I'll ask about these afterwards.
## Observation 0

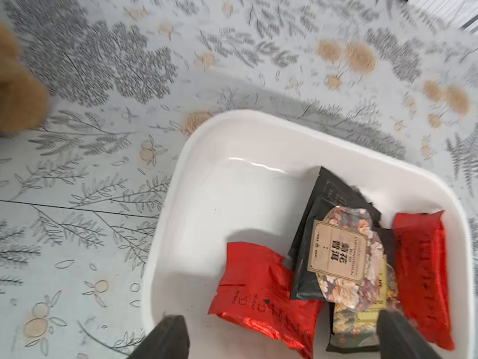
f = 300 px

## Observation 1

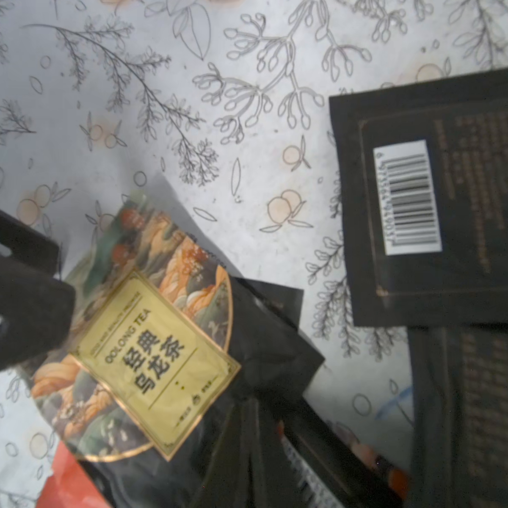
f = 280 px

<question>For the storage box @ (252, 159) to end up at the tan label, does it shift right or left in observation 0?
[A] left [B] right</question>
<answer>[B] right</answer>
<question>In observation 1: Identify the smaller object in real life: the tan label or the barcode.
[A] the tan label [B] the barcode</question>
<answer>[B] the barcode</answer>
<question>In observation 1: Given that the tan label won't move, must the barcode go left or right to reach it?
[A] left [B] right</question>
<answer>[A] left</answer>
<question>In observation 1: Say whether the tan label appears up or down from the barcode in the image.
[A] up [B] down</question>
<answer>[B] down</answer>
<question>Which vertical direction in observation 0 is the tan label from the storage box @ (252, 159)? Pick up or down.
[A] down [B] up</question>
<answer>[A] down</answer>
